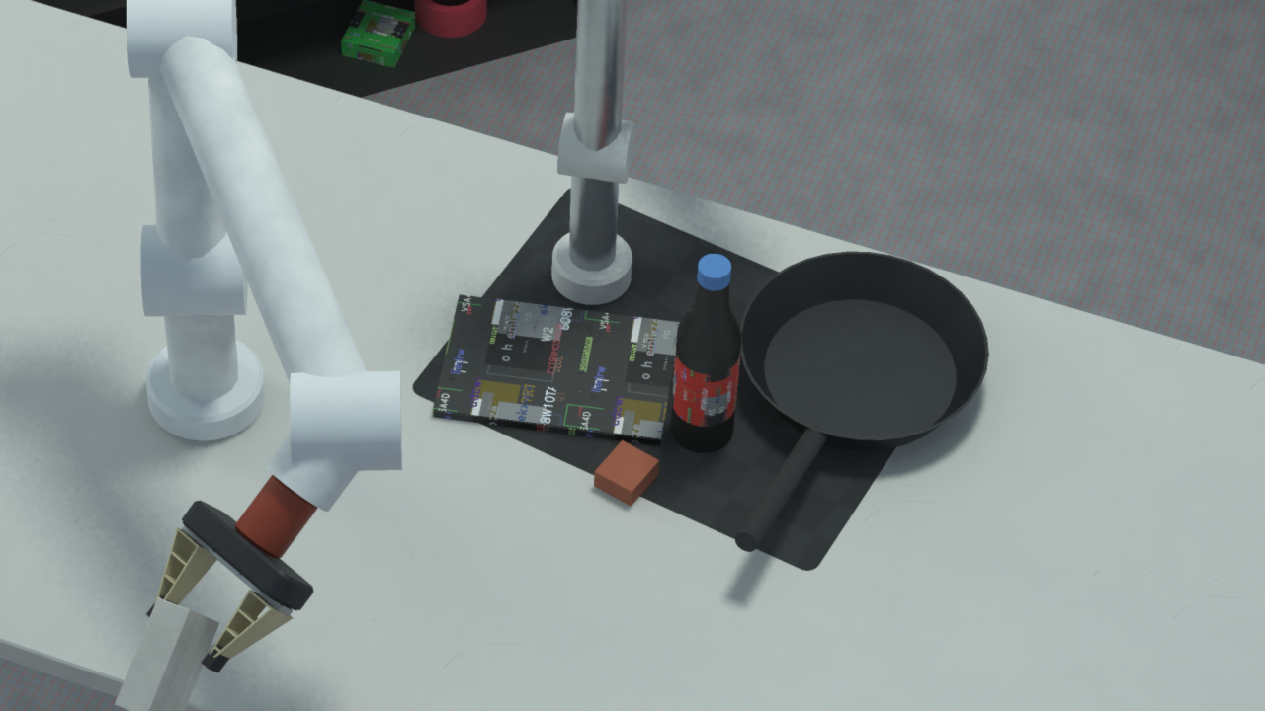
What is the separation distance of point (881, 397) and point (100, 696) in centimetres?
120.7

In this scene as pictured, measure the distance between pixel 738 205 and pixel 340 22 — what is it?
2.101ft

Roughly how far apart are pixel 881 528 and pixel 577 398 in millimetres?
318

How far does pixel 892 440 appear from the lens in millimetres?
3216

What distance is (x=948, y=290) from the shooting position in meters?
3.337

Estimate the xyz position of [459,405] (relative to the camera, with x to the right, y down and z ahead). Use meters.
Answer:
(-0.165, 0.047, 3.260)

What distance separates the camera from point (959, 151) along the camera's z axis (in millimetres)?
4687

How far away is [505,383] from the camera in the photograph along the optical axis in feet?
10.761

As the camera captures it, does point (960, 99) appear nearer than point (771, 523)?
No

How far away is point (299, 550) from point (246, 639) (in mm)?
313

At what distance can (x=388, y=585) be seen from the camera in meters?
3.131

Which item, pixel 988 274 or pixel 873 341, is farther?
pixel 988 274

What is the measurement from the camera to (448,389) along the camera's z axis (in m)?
3.273

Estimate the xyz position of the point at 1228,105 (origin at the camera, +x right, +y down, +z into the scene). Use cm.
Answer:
(82.9, -34.8, 476.4)

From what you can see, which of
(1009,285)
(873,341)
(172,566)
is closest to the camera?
(172,566)

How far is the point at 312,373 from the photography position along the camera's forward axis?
2.856m

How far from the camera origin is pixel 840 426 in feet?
10.720
